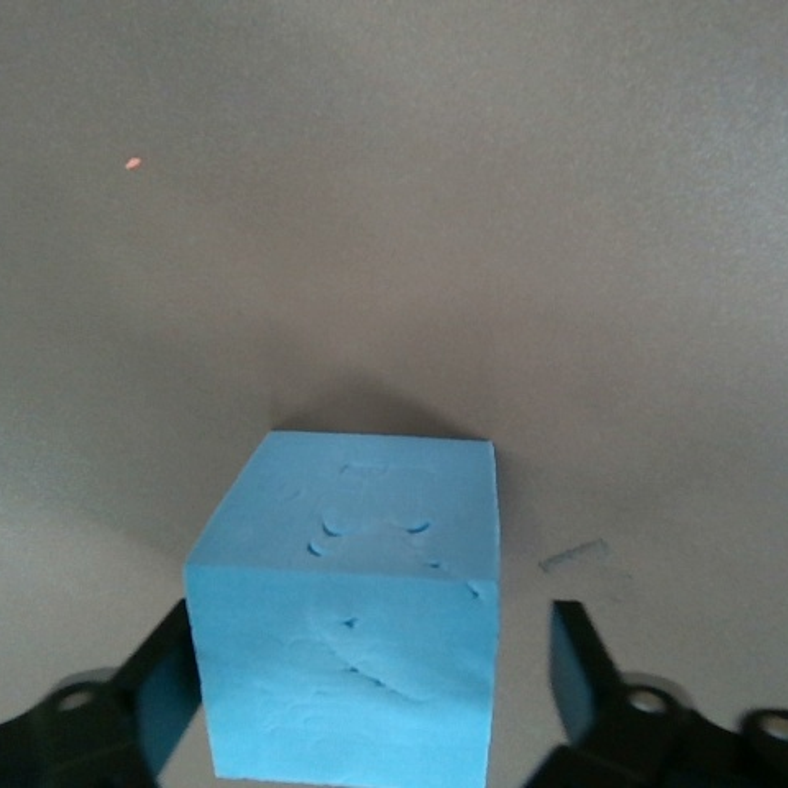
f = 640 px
- sideways move to the light blue block: 4 mm left.
- Image up/down needed from the gripper axis for the light blue block: Up.
